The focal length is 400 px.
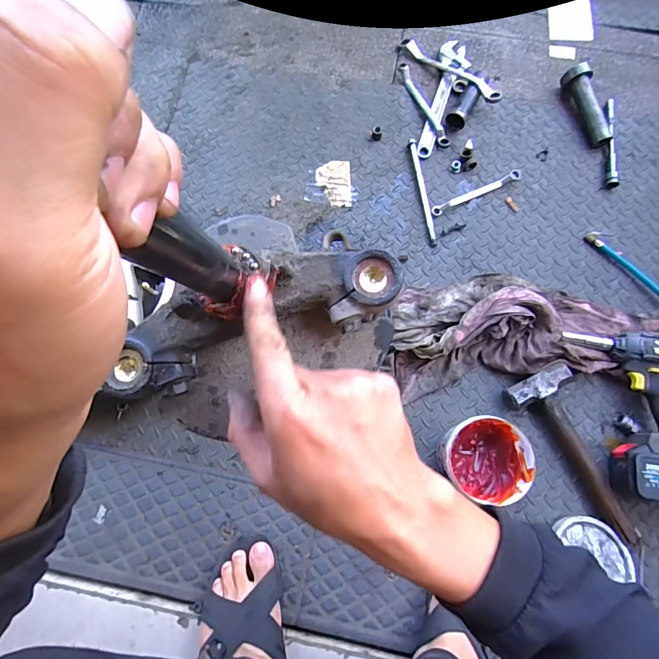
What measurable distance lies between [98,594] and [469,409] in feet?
2.022

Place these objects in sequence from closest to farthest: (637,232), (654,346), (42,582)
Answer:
(42,582), (654,346), (637,232)

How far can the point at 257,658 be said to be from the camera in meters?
0.470

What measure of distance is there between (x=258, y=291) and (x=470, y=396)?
0.539 metres

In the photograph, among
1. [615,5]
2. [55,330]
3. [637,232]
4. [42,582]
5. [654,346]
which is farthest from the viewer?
[615,5]

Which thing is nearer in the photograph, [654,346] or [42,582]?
[42,582]

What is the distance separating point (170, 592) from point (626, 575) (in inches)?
26.03

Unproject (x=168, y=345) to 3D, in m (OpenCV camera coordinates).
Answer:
(-0.114, 0.012, 0.284)

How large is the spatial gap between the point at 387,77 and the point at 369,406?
2.731 feet

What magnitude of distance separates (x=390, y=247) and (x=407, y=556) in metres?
0.607

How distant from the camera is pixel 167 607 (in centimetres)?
55.0

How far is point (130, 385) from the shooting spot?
0.924 ft

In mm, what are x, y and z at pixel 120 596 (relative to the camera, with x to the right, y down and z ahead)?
(-293, 374, 560)

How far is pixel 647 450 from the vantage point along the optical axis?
0.585 m

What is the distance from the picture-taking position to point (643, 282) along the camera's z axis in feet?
2.357

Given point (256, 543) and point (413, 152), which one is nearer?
point (256, 543)

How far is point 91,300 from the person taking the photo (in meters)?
0.092

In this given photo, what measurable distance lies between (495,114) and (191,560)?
0.961 metres

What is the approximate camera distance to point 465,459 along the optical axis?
607mm

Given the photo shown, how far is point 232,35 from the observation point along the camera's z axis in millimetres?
846

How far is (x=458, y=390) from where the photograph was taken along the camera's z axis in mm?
688

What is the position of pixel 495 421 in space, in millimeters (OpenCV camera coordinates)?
(240, 132, 577)

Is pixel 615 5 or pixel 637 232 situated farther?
pixel 615 5
